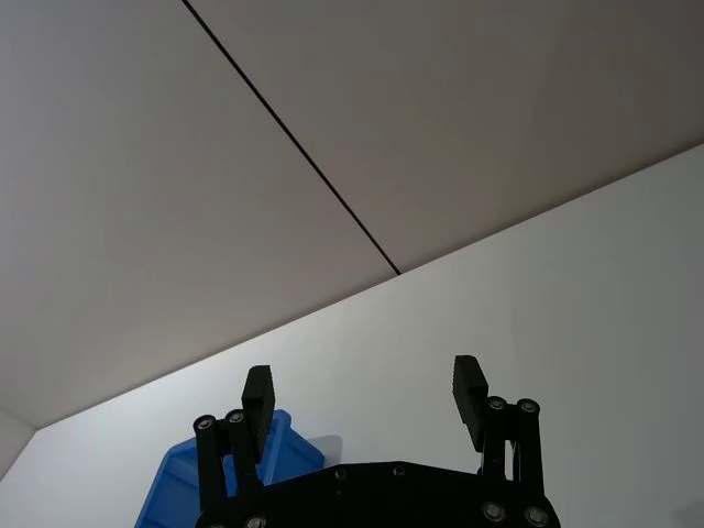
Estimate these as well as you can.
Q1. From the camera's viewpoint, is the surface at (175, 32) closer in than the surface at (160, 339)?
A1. yes

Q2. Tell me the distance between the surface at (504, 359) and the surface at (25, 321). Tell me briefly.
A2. Close to 81.0 cm.

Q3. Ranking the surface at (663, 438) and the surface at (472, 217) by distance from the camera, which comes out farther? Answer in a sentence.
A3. The farther one is the surface at (472, 217).

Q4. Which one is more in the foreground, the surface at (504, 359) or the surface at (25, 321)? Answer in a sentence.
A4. It's the surface at (504, 359).

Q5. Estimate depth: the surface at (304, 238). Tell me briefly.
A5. Roughly 57.4 cm.

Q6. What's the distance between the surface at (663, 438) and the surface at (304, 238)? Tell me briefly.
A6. Best guess: 42.3 cm.

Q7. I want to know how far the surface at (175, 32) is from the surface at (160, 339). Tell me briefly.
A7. 51.4 cm or so.

